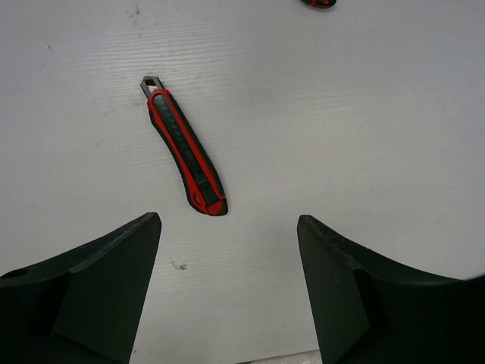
Compute the distance along the gripper's forward axis from the finger tips to the red-and-black utility knife near [206, 196].
[A] 5.3 cm
[B] 10.5 cm
[B] 10.5 cm
The red-and-black utility knife near [206, 196], left or right of the fingertips, and how much?
[A] 2.9 cm to the right
[B] 2.9 cm to the left
[B] 2.9 cm to the left
